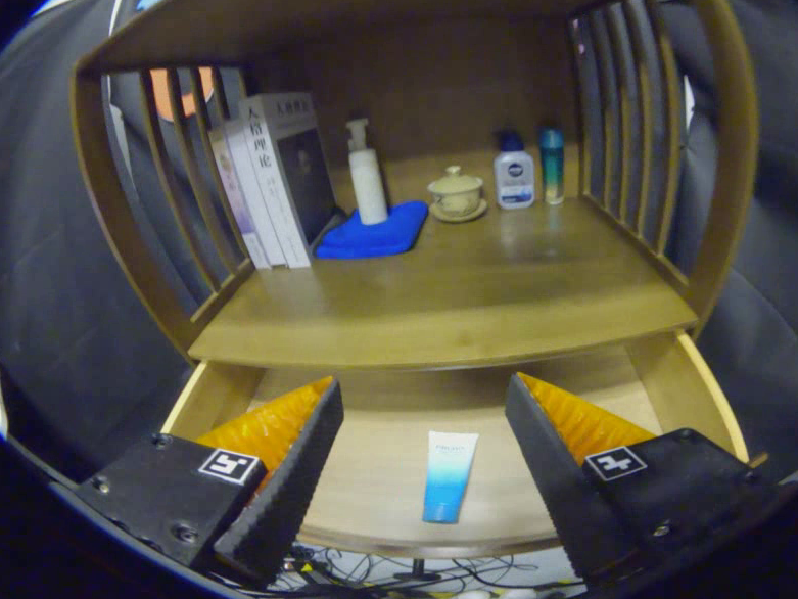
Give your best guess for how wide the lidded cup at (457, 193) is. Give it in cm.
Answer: About 7.4 centimetres.
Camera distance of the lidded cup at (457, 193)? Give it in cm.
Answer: Around 45.6 centimetres.
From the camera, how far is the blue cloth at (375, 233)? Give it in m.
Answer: 0.448 metres, roughly.
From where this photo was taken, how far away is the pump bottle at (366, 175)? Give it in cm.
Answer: Around 48.4 centimetres.
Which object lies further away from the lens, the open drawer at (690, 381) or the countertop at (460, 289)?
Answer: The countertop sits farther back.
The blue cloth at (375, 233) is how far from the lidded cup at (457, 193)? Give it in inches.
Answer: The distance is about 5.1 inches.
